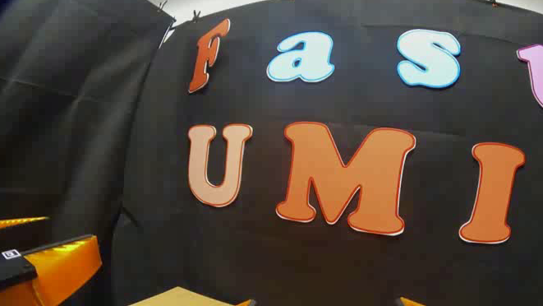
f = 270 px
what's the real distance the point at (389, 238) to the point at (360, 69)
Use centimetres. About 53.1 centimetres
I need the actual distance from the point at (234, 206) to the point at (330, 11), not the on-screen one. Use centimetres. About 78.4 centimetres
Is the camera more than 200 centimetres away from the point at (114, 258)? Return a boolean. False
